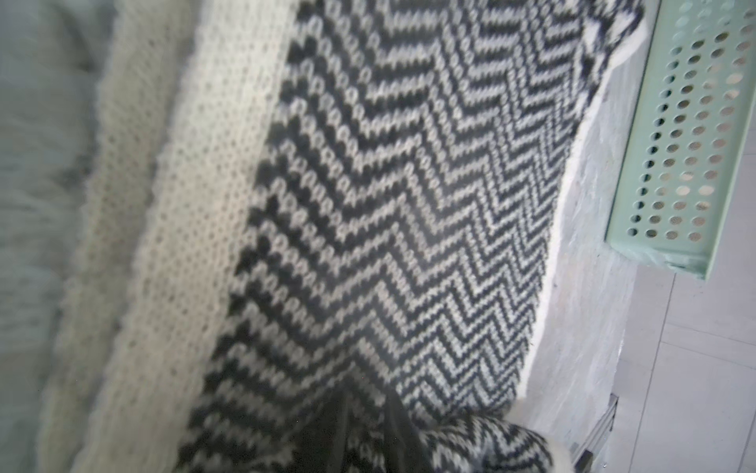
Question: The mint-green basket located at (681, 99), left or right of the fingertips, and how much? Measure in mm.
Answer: 324 millimetres to the right

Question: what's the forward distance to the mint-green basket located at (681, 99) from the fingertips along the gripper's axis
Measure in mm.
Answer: 246 millimetres

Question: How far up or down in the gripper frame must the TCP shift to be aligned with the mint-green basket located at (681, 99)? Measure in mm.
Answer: 90 millimetres up

